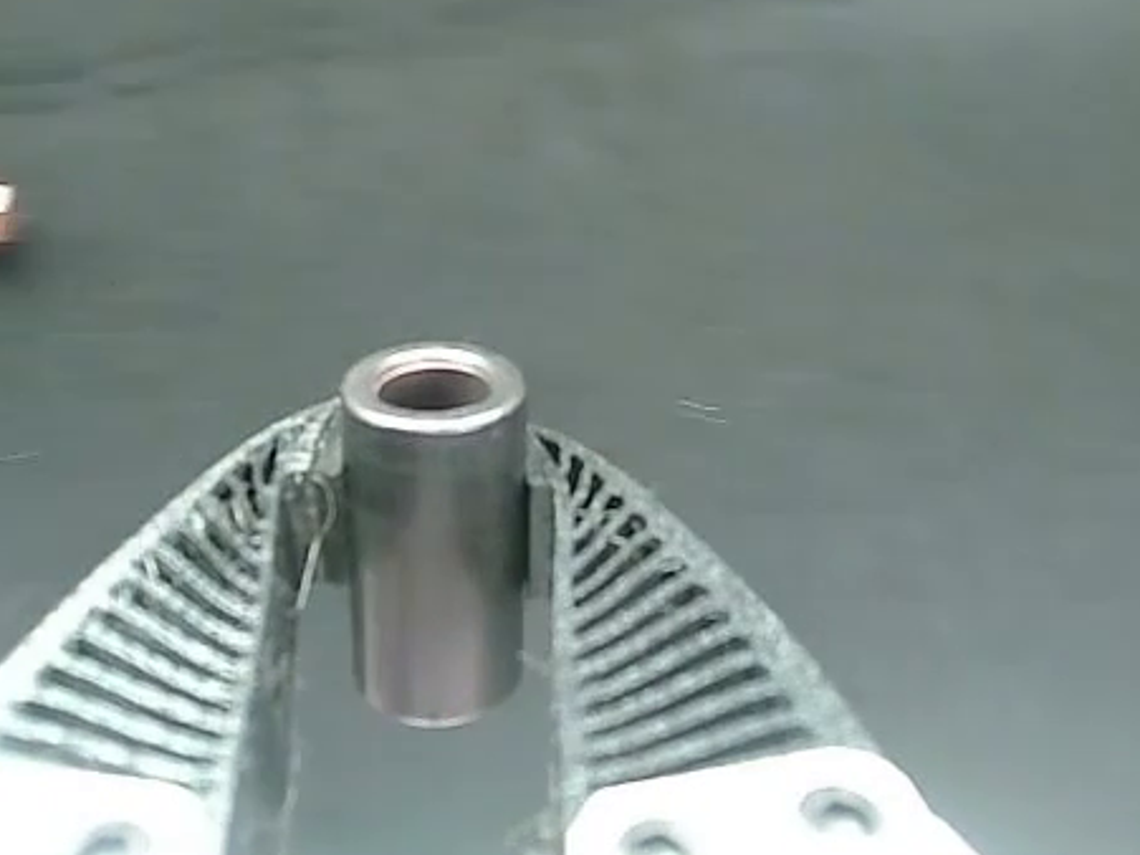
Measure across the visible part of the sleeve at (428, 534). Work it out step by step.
Actual size: about 1.9 cm
Edges: (348, 537), (527, 532)
Size in pixels = sqrt((527 - 348)^2 + (537 - 532)^2) = 179 px
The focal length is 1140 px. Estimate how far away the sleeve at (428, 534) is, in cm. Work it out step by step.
Depth = focal length * actual size / size in pixels = 1140 * 1.9 / 179 = 12.1 cm
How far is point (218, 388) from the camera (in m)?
0.285
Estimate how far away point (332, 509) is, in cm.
12.2
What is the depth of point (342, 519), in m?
0.123
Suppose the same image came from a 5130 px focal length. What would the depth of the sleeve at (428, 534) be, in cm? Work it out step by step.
Depth = focal length * actual size / size in pixels = 5130 * 1.9 / 179 = 54.5 cm
